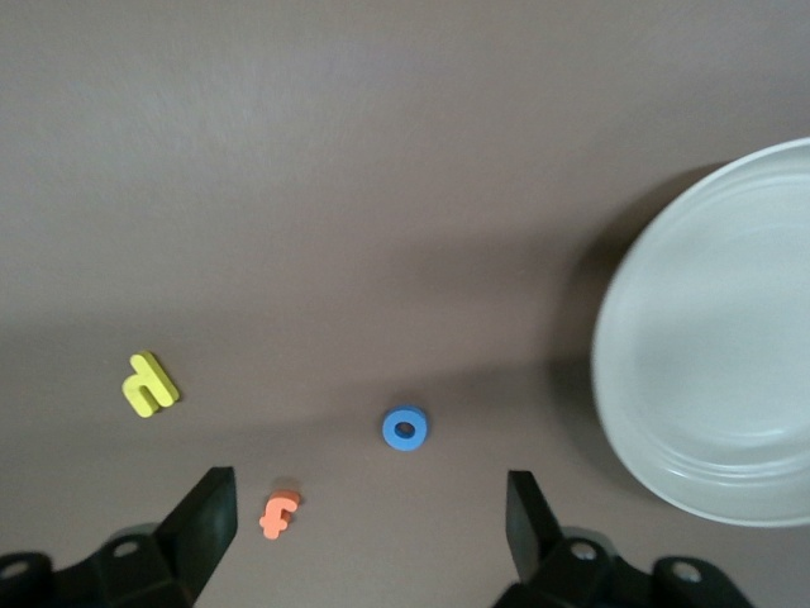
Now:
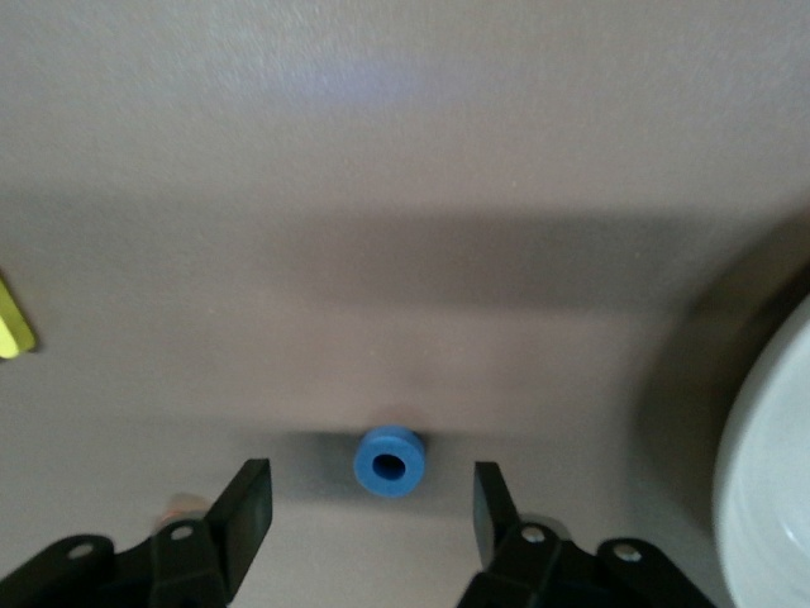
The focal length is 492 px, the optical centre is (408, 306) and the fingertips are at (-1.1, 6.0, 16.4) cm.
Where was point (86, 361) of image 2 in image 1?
[210, 400]
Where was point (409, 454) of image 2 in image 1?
[415, 419]
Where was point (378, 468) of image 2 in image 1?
[398, 431]
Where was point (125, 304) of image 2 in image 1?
[229, 361]
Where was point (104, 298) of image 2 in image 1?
[216, 359]
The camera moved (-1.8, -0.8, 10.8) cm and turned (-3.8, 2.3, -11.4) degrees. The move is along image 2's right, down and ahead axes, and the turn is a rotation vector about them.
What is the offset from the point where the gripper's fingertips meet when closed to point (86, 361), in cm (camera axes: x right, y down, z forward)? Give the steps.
Same point in image 1: (210, 400)
Lens distortion: small
Without the rotation = (210, 400) rotated by (3.8, -2.3, 11.4) degrees = (177, 325)
Parallax in x = 177 - 86 = 91 px
Pixels from centre = 177 - 408 = -231 px
Depth = (focal length * move right - pixels from centre * move ahead) / parallax = (492 * (-1.8) - (-231) * 10.8) / 91 = (-885.6 - (-2494.8)) / 91 = 1609.2 / 91 = 17.7 cm
Right of the camera ~ -11.8 cm
Down from the camera ~ 2.0 cm
Offset = (right, down, depth) - fingertips = (-11.8, 2.0, 17.7) - (-1.1, 6.0, 16.4) = (-10.7, -4.0, 1.3) cm
Is that point where the fingertips would close? no
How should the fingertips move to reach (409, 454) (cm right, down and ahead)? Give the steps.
Same point in image 1: (415, 419)
Lens distortion: small
Without the rotation = (415, 419) rotated by (3.8, -2.3, 11.4) degrees = (376, 383)
Parallax in y = 383 - 454 = -71 px
Pixels from centre = 383 - 306 = 77 px
Depth = (focal length * move down - pixels from centre * move ahead) / parallax = (492 * (-0.8) - 77 * 10.8) / (-71) = (-393.6 - 831.6) / (-71) = -1225.2 / (-71) = 17.3 cm
Right of the camera = (x - centre x) * depth / focal length = (409 - 408) * 17.3 / 492 = 0.0 cm
Down from the camera = (y - centre y) * depth / focal length = (454 - 306) * 17.3 / 492 = 5.2 cm
Offset = (right, down, depth) - fingertips = (0.0, 5.2, 17.3) - (-1.1, 6.0, 16.4) = (1.1, -0.8, 0.9) cm
Is that point where the fingertips would close? maybe
